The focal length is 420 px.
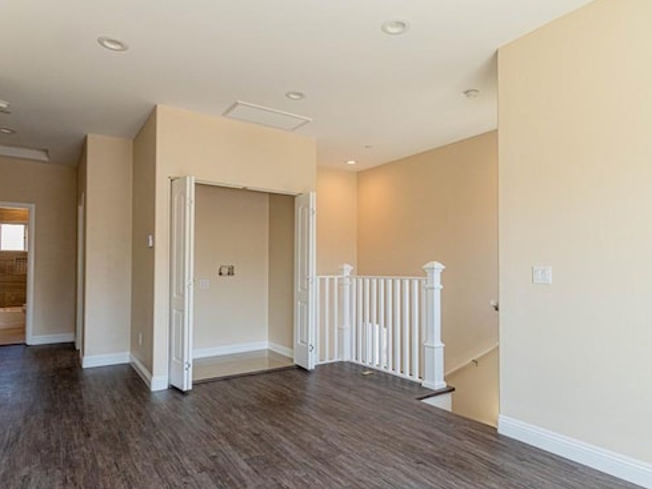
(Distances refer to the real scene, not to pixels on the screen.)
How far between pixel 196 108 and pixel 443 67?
8.03 feet

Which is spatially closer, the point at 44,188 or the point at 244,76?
the point at 244,76

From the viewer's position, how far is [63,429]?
3.21 meters

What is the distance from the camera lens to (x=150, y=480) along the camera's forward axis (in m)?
2.45

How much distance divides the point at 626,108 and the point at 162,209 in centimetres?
392

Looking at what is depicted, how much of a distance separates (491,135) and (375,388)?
129 inches

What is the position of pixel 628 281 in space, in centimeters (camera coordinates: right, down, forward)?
(174, 22, 239)

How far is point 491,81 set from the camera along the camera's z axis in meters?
3.70

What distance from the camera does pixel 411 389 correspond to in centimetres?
413

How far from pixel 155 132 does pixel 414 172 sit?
3.55 meters

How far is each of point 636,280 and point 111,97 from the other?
14.6ft

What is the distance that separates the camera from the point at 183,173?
4.44 m

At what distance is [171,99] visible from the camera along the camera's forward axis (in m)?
4.16

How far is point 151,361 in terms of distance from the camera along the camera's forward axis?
4.38m

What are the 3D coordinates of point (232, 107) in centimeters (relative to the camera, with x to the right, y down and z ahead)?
(-93, -137, 433)

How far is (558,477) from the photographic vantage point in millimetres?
2385

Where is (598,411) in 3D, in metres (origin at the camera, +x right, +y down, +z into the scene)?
(1.65, 1.01, 2.49)

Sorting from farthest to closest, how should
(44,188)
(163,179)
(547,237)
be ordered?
(44,188)
(163,179)
(547,237)

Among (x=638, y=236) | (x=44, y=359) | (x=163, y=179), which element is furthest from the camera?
(x=44, y=359)

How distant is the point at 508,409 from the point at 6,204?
724 centimetres

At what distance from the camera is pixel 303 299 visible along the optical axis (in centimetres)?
506

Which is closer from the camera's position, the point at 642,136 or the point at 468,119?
the point at 642,136

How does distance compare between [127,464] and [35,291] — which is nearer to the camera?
[127,464]
